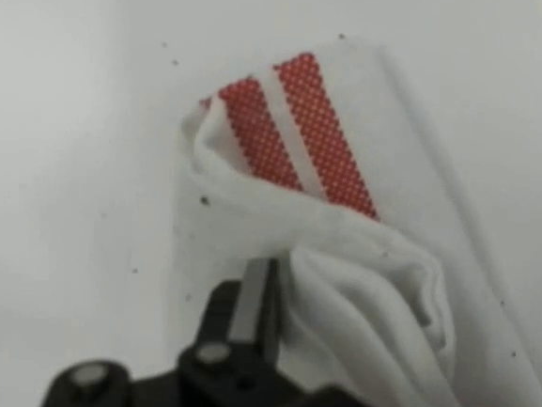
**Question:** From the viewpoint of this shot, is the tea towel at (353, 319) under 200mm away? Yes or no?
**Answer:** yes

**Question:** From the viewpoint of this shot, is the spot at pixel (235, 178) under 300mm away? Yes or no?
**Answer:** yes

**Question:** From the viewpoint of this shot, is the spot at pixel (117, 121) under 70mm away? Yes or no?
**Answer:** no

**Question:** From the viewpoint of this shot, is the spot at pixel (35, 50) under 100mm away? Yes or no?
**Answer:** no

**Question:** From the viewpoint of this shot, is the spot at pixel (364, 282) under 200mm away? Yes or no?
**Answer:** yes

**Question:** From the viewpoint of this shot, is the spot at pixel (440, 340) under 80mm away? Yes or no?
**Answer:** no

